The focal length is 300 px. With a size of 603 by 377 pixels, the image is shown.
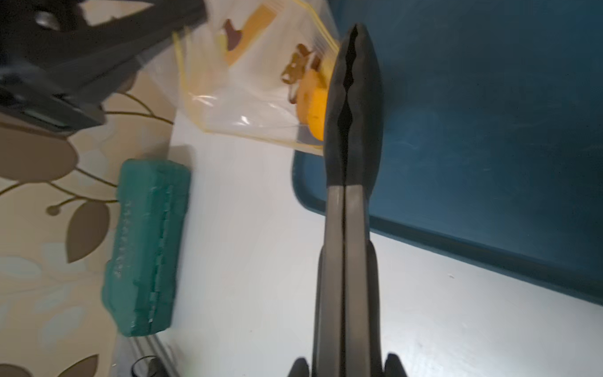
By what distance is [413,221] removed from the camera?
0.620 ft

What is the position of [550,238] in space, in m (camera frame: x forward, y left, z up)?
(0.133, -0.124, -0.023)

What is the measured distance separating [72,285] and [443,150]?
66.7 cm

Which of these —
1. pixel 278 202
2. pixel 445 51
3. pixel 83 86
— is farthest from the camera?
pixel 278 202

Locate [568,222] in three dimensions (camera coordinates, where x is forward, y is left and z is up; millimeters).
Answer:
(129, -129, -15)

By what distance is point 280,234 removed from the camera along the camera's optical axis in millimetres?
297

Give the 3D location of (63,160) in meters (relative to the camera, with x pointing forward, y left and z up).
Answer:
(0.544, 0.381, 0.040)

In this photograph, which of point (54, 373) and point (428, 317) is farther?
point (54, 373)

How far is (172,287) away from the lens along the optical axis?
472 millimetres

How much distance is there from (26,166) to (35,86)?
1.563 ft

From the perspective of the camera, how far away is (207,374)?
1.203 feet

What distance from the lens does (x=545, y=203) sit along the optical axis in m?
0.136

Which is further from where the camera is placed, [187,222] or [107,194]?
[107,194]

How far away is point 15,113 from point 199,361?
326mm

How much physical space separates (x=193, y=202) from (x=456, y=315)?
0.389m

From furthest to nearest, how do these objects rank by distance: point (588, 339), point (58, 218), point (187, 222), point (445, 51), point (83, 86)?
point (58, 218) → point (187, 222) → point (445, 51) → point (83, 86) → point (588, 339)

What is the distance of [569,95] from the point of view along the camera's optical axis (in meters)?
0.135

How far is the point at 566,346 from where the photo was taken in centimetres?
12.5

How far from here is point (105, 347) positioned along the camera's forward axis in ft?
2.099

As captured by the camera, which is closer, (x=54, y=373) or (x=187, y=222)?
(x=187, y=222)

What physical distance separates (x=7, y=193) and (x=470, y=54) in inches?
25.35

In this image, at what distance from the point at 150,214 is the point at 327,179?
1.383ft

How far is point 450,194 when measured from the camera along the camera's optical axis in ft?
0.568
